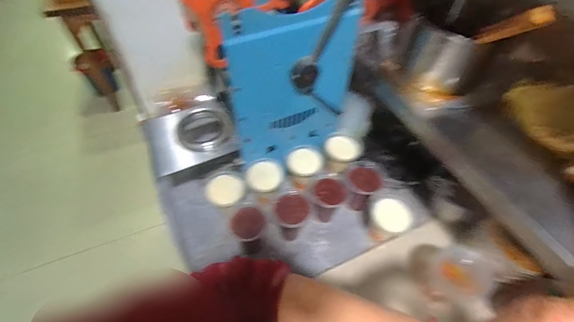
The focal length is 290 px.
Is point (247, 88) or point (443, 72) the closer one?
point (247, 88)

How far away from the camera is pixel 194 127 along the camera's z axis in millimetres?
718

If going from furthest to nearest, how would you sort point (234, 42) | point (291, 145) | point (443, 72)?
point (291, 145)
point (443, 72)
point (234, 42)

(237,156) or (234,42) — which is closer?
(234,42)

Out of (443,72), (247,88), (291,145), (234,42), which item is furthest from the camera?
(291,145)

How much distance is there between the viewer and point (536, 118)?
50.5 cm

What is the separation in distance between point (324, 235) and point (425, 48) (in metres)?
0.458

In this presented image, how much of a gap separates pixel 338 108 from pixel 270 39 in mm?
254

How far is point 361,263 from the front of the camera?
25.84 inches

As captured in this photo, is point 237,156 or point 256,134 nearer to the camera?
point 256,134

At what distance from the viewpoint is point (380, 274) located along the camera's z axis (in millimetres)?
640

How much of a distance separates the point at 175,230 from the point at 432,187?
665 mm

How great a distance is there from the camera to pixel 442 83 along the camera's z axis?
0.584 m

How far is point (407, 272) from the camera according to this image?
63.7 centimetres

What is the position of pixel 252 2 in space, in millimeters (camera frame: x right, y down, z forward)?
(-54, -249, 459)

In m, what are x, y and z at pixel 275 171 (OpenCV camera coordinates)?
(-0.025, 0.022, 0.641)

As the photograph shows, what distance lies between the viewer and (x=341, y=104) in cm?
67.9

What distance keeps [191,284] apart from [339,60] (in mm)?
471

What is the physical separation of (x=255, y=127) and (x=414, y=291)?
47.4 cm

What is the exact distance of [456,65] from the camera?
56.6 cm

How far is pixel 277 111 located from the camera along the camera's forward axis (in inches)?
23.75

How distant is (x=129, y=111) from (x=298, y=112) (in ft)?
4.637

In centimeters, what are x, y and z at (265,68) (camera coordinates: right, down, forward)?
(-3.8, -16.4, 51.9)
